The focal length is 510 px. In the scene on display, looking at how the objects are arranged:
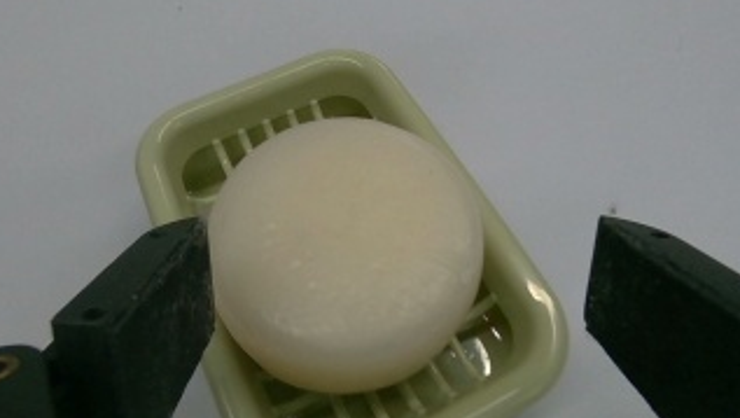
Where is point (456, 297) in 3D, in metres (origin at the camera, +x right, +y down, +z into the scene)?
(0.019, 0.020, 0.114)

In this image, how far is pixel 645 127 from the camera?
19.2 centimetres

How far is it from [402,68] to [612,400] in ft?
0.452

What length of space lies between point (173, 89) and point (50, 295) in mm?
90

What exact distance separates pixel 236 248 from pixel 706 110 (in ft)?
0.596

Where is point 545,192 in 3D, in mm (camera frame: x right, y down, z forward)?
(60, -6, 178)

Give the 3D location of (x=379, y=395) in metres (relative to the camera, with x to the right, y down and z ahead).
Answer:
(0.002, 0.048, 0.129)

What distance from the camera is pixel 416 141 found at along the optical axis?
128 mm

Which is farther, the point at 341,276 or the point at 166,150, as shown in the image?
the point at 166,150

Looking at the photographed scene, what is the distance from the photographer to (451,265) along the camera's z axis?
0.115 metres

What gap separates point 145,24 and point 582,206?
0.194 m

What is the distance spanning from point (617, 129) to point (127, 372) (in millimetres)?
184

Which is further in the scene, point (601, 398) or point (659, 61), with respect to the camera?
point (659, 61)

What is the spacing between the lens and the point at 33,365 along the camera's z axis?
0.060 m

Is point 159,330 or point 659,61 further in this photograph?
point 659,61

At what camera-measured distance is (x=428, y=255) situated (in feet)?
0.376

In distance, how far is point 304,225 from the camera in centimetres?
11.6

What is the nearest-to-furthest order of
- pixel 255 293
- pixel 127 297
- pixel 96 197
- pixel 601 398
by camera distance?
pixel 127 297
pixel 255 293
pixel 601 398
pixel 96 197

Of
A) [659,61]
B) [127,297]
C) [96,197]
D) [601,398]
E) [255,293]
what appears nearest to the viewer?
[127,297]

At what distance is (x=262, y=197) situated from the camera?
12.0 cm

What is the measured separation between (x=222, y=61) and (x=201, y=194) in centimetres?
7.4

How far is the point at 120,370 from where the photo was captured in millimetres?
62

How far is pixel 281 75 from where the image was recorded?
0.162 m
